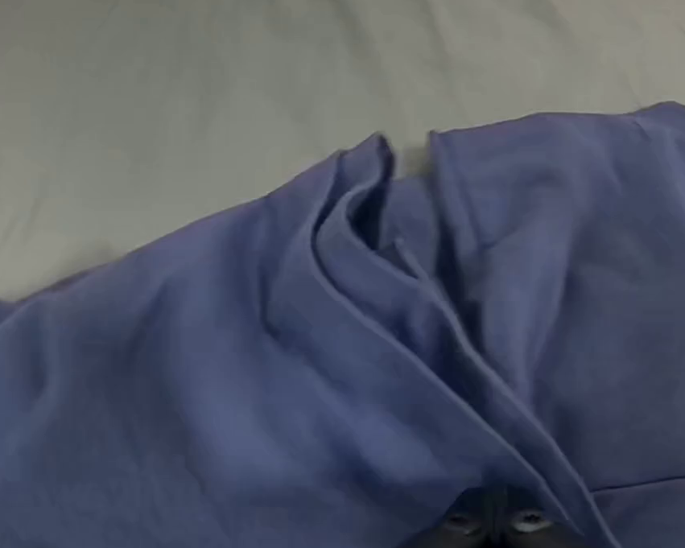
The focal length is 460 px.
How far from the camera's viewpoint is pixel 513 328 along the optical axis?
4.86 inches

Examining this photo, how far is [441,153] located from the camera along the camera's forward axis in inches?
6.51

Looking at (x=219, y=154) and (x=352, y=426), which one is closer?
(x=352, y=426)

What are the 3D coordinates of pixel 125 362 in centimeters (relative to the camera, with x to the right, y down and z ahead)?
(-7.4, 2.7, 14.4)

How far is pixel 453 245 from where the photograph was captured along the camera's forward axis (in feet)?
0.476

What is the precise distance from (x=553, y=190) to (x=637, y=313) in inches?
2.06

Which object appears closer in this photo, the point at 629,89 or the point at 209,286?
the point at 209,286

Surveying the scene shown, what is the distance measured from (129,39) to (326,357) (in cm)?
24.7

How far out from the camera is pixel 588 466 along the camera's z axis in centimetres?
10.6

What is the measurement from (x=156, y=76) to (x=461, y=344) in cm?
21.3

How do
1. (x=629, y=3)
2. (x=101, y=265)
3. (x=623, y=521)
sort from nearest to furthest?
1. (x=623, y=521)
2. (x=101, y=265)
3. (x=629, y=3)

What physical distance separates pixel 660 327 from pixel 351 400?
0.099 m

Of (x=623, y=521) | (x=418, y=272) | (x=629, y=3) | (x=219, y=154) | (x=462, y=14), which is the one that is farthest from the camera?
(x=629, y=3)

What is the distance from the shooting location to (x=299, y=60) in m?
0.223

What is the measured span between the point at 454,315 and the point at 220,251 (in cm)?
8.3

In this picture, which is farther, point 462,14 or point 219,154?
point 462,14

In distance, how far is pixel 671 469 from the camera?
0.098 metres

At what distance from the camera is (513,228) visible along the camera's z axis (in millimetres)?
141

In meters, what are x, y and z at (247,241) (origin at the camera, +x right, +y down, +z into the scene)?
(-0.033, -0.011, 0.159)

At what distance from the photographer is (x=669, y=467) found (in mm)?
99

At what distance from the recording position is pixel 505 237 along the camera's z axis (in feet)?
0.456

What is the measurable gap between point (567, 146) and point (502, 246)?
0.178 ft

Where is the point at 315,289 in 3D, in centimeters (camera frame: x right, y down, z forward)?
(-0.8, 0.4, 13.8)
